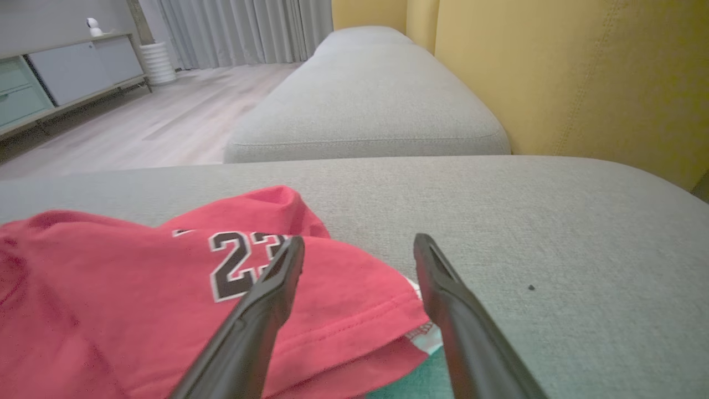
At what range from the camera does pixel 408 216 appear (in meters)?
0.227

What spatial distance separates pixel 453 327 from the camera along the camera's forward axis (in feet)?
0.234

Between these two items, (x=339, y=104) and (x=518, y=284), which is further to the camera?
(x=339, y=104)

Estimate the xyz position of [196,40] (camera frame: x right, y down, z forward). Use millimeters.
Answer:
(-1847, -2113, 3100)

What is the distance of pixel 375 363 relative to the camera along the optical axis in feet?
0.391

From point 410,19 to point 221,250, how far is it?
2.322 meters

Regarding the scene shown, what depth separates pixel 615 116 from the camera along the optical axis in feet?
1.247

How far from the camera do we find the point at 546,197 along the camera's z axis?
24.7 centimetres

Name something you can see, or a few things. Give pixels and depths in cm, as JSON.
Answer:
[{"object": "yellow backrest", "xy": [582, 83], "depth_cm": 38.4}, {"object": "red garment", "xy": [138, 288], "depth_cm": 10.6}]

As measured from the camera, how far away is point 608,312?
15.4 cm

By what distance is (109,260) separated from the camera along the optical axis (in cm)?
10.6

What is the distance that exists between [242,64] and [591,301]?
155.25 inches

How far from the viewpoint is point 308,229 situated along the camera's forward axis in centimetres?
17.3

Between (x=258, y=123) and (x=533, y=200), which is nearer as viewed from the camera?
(x=533, y=200)

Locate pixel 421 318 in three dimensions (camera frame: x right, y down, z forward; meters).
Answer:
(0.032, 0.046, 0.129)

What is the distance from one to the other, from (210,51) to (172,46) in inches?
17.55

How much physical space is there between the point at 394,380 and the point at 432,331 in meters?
0.037

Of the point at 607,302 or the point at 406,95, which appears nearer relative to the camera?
the point at 607,302
